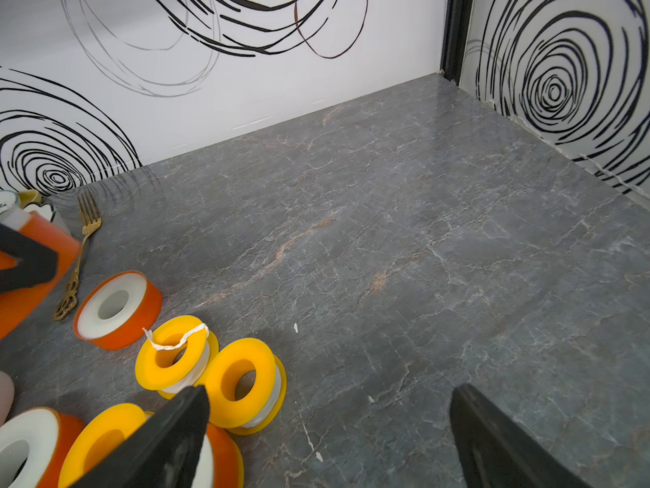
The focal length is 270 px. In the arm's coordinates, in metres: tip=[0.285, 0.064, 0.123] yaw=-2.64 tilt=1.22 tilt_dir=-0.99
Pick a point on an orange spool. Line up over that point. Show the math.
Orange spool: at (121, 307)
Going straight down, the gripper lands at: (369, 453)
Offset right in the image ≈ -0.246 m
Offset up in the image ≈ 0.119 m
Image right, in the arm's axes = (cos(yaw), sin(yaw)) = (cos(-2.64), sin(-2.64)) = (-0.877, -0.481)
Image up, in the arm's axes = (-sin(yaw), cos(yaw)) = (0.481, -0.877)
Move = offset right * image right + offset up * image up = -0.246 * (-0.877, -0.481) + 0.119 * (0.481, -0.877) = (0.273, 0.014) m
Target = tip + move = (0.285, 0.064) + (0.273, 0.014) = (0.558, 0.078) m
Distance to move = sqrt(0.273^2 + 0.014^2) = 0.273 m
Already lined up (within 0.02 m)? 0.273 >= 0.02, so no
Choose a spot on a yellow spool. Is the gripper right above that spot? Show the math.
Yellow spool: at (240, 415)
Going straight down, the gripper lands at: (369, 453)
Offset right in the image ≈ -0.083 m
Offset up in the image ≈ 0.018 m
Image right, in the arm's axes = (cos(yaw), sin(yaw)) = (cos(-2.64), sin(-2.64)) = (-0.877, -0.481)
Image up, in the arm's axes = (-sin(yaw), cos(yaw)) = (0.481, -0.877)
Move = offset right * image right + offset up * image up = -0.083 * (-0.877, -0.481) + 0.018 * (0.481, -0.877) = (0.081, 0.024) m
Target = tip + move = (0.285, 0.064) + (0.081, 0.024) = (0.366, 0.088) m
Distance to move = sqrt(0.081^2 + 0.024^2) = 0.084 m
Lined up (within 0.02 m)? 0.084 >= 0.02, so no
